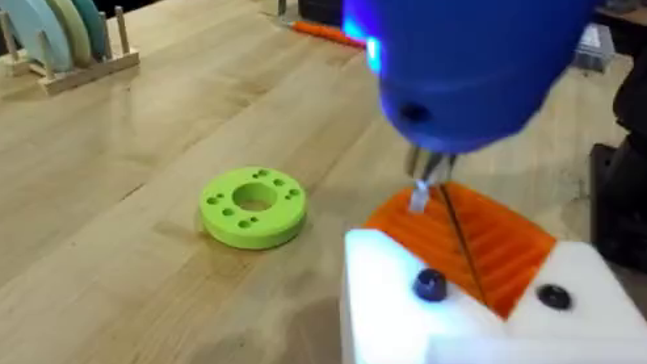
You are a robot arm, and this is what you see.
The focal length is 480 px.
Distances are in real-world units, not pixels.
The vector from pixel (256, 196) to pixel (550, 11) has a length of 0.362 meters.
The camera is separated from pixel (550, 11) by 0.071 meters.
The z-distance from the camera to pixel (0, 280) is 0.335 meters.
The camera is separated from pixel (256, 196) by 0.419 meters.
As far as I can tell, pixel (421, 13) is 0.075 meters from the camera.
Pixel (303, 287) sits 0.357 meters from the camera.
